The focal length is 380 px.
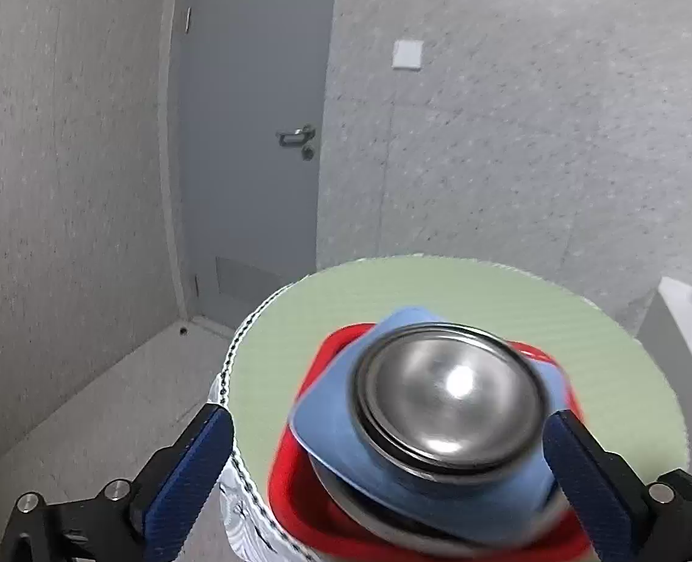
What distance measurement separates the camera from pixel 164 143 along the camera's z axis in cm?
172.6

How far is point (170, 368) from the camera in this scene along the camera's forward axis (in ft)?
5.672

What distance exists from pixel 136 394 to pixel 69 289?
0.583m

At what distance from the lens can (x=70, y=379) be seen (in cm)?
147.5

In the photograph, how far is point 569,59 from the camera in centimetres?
90.7

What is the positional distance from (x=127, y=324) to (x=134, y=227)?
1.697ft

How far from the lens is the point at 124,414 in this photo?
1.435m

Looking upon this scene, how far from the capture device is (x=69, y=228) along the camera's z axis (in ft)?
4.469

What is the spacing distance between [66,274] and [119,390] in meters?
0.603

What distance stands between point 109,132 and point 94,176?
21.5 cm

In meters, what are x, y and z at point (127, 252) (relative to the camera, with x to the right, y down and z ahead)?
(-1.131, -0.154, 1.725)

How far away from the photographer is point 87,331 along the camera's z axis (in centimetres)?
155.9

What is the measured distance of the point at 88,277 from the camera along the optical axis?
151.7cm

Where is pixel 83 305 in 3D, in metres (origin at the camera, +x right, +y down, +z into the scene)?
(-1.274, 0.097, 1.518)

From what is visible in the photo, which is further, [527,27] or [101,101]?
[101,101]

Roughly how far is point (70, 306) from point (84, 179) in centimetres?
57.9

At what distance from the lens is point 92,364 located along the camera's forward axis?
1.602 m

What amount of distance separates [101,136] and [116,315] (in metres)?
0.895

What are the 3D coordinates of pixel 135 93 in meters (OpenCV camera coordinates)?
(-1.036, -0.904, 1.471)
